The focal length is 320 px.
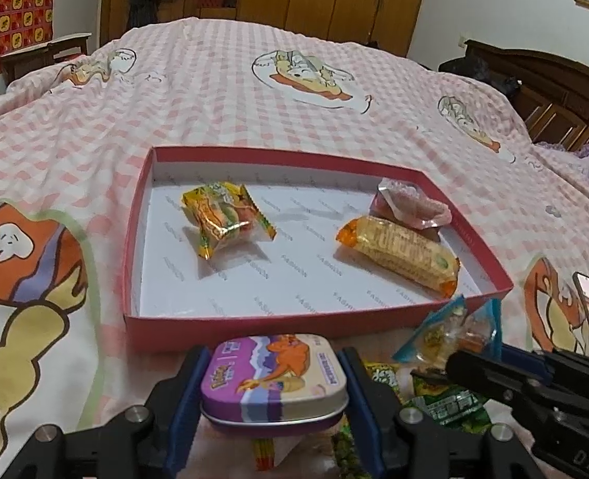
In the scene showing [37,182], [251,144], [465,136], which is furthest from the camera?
[465,136]

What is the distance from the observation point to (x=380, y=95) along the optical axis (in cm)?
74.3

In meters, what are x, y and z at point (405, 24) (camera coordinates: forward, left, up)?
(2.415, -1.087, 2.082)

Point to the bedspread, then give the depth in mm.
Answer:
(25,135), 283 mm

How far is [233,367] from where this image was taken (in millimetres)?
101

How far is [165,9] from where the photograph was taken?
2417mm

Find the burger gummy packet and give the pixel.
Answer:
(226,217)

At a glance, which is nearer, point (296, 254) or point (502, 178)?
point (296, 254)

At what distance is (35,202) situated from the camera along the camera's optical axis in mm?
197

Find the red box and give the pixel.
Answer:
[310, 326]

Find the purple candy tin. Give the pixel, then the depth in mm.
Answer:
(273, 378), 92 mm

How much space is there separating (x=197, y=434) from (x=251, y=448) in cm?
2.7

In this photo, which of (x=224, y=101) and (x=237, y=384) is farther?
(x=224, y=101)

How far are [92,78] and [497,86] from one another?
166.3 centimetres

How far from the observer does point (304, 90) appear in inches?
24.36

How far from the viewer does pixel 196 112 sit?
0.381m

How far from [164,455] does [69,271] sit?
0.154m

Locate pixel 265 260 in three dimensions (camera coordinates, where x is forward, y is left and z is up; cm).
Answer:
(21.4, 1.9, -1.4)

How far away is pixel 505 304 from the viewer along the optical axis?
244 millimetres

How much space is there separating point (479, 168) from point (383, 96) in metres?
0.328

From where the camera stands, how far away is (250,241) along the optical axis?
22.4 centimetres

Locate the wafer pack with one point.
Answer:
[398, 248]
